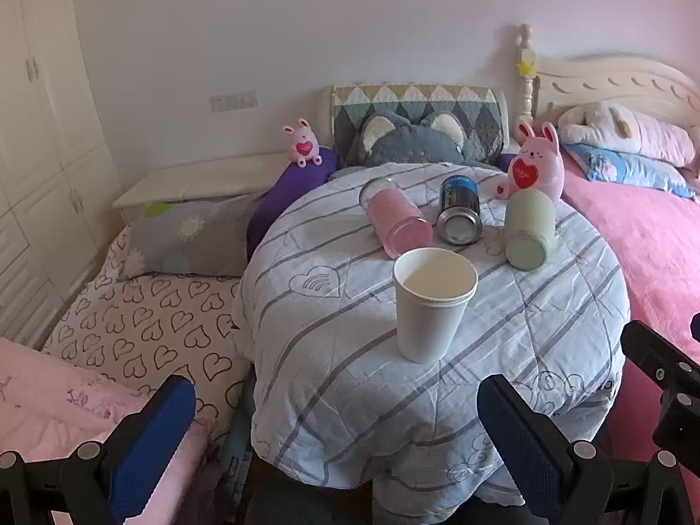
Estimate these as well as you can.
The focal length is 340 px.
To fit around the white paper cup located at <433, 311>, the fingers should spread 61 mm.
From the lens, the pale green cylindrical cup located at <530, 234> is about 365 mm away.
The estimated distance from the pale blue striped quilted cloth located at <342, 358> to the pale green cylindrical cup located at <530, 234> is 269 mm.
